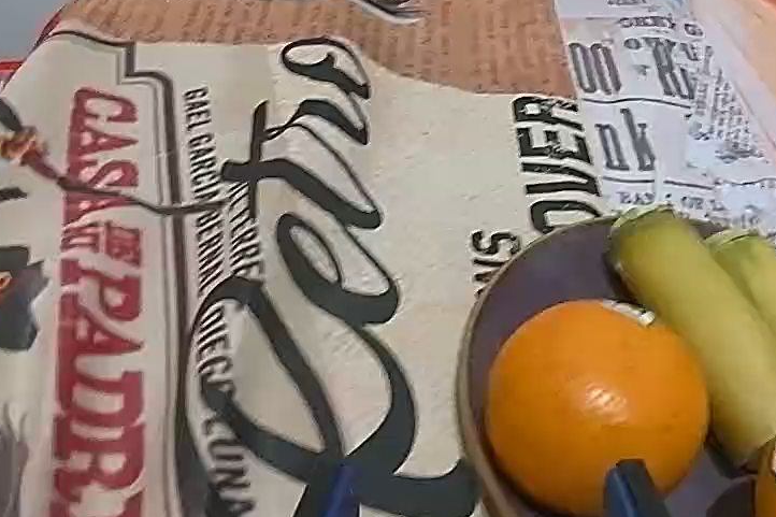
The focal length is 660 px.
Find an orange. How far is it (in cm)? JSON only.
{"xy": [592, 385], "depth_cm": 17.5}
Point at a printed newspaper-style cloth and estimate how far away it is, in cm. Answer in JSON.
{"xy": [199, 263], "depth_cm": 25.3}
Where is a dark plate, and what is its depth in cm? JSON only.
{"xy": [563, 263], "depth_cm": 26.5}
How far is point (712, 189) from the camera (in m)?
0.356
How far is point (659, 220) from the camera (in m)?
0.259
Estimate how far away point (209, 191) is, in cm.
28.1
